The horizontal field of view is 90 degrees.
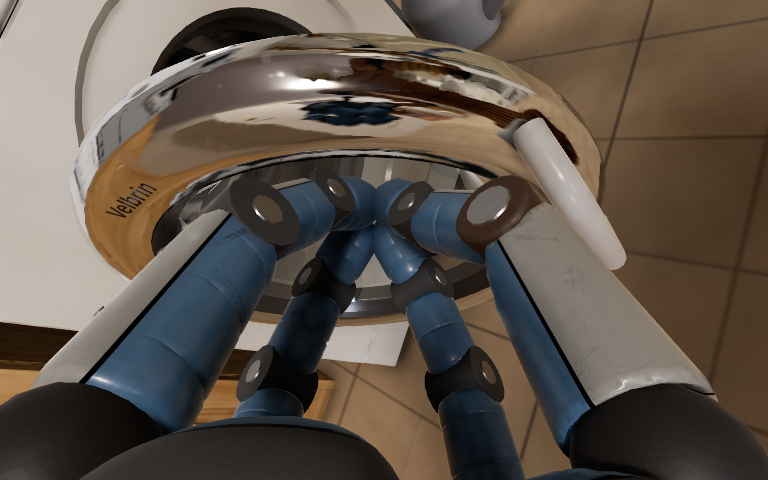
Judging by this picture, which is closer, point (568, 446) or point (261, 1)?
point (568, 446)

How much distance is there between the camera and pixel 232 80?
0.605 ft

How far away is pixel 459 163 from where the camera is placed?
9.12 inches

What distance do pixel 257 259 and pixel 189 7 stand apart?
50.1 centimetres

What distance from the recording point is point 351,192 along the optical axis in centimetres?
14.4

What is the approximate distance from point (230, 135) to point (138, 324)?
0.155 m

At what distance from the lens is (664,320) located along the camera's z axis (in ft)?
1.863

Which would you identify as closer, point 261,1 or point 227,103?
point 227,103

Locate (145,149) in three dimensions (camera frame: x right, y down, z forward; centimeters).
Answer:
(-12.5, -4.7, 20.4)

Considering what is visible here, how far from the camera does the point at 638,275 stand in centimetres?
60.6

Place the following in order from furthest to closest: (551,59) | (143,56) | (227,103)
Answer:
(551,59), (143,56), (227,103)

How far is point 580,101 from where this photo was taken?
29.79 inches

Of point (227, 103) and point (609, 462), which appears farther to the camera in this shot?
point (227, 103)

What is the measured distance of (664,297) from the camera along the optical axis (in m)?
0.576

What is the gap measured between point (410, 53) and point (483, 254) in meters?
0.130

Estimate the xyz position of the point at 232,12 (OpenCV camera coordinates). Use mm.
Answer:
(-193, -290, 494)

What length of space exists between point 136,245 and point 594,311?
0.319 m

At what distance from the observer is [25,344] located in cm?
57.5

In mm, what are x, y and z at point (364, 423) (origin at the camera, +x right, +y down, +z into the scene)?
(-43, 402, 850)

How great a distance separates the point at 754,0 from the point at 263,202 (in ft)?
2.928

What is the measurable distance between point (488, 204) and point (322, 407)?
3.081 feet

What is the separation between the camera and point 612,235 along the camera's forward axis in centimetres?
23.7

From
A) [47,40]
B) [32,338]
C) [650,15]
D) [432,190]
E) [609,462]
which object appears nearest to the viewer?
[609,462]
